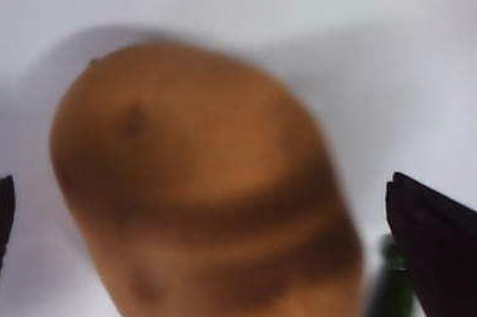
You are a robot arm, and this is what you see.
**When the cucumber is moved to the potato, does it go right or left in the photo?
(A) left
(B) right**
(A) left

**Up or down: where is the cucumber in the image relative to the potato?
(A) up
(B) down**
(B) down

